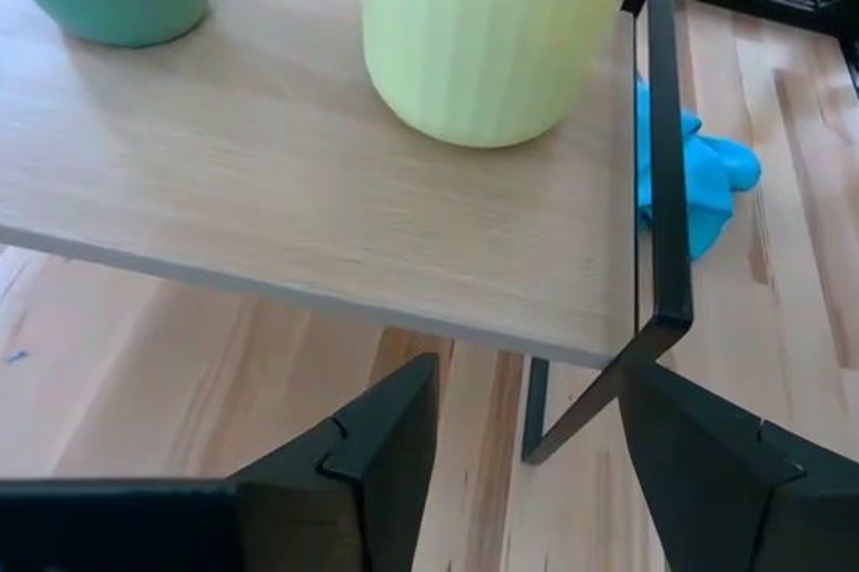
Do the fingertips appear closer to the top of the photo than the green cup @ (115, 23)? No.
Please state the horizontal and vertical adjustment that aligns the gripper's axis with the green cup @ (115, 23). Left: 0.145 m; up: 0.083 m.
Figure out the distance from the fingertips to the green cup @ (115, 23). 0.198 m.
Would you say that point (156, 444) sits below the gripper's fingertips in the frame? Yes.
